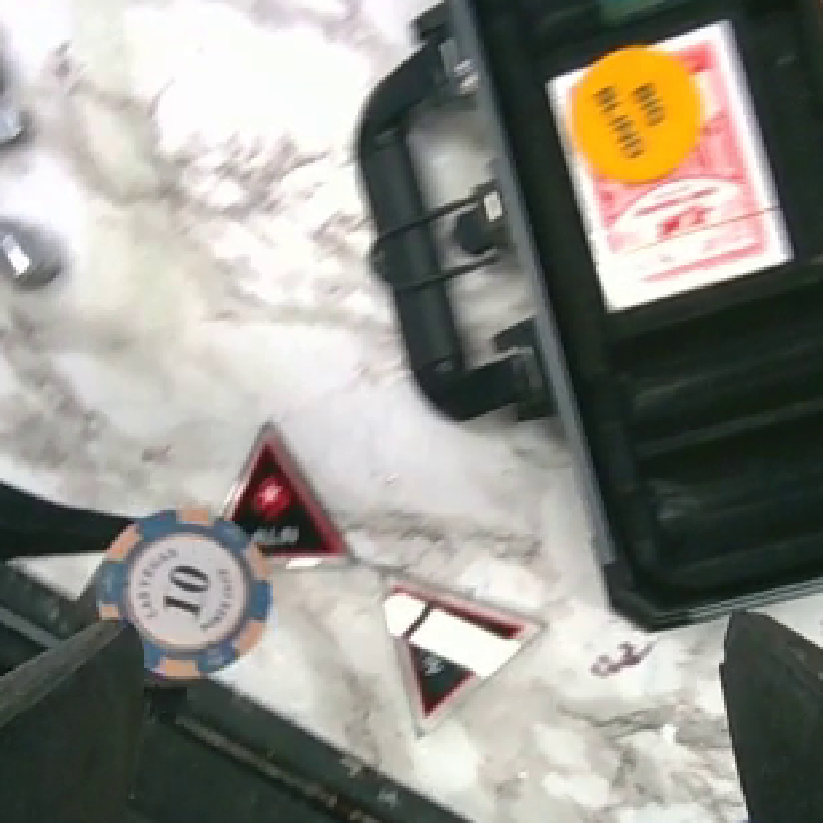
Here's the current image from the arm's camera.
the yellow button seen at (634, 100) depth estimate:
380mm.
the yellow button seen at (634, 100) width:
46mm.
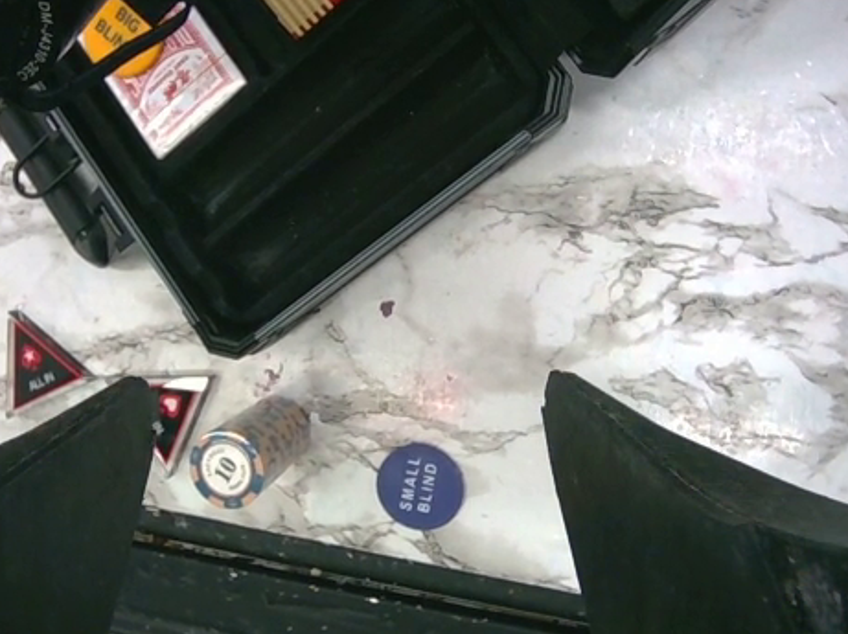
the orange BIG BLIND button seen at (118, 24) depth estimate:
384mm.
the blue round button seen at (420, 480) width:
47mm.
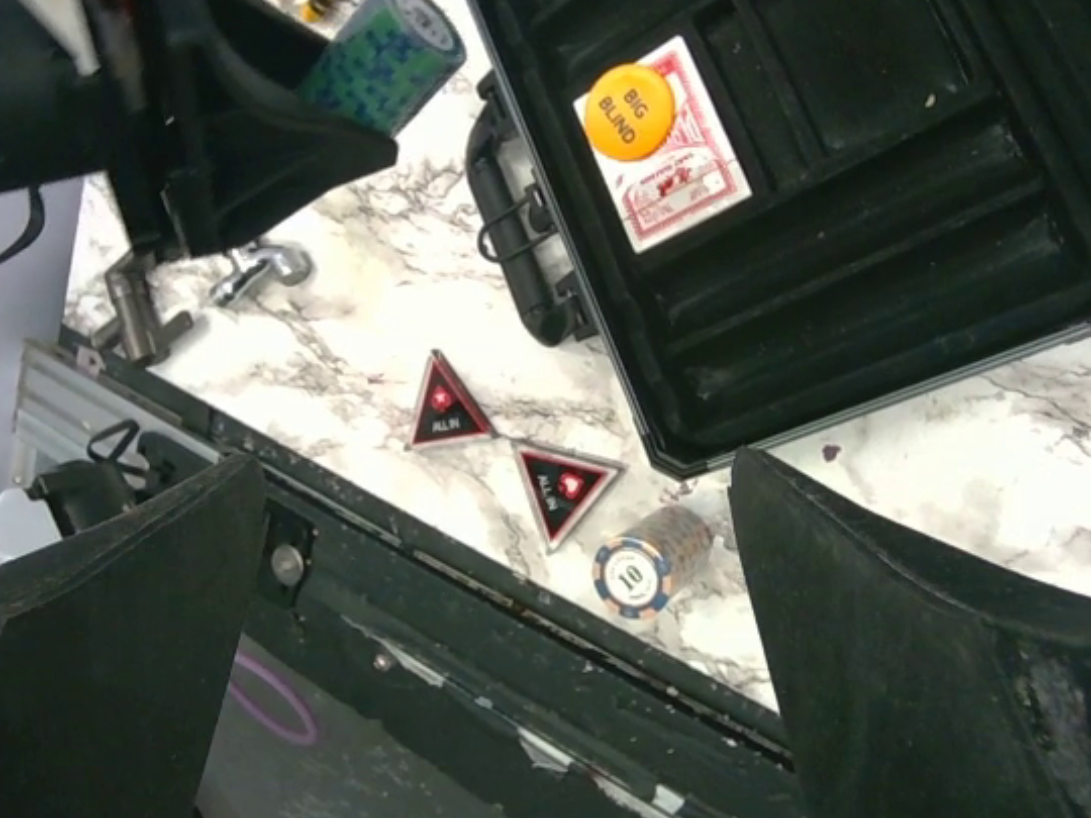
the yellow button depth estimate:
403mm.
